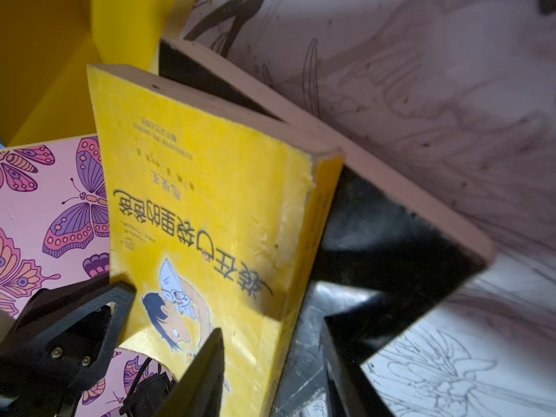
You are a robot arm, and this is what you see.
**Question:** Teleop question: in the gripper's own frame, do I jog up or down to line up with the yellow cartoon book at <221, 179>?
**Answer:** Up.

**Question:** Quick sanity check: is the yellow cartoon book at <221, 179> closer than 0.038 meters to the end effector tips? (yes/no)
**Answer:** No.

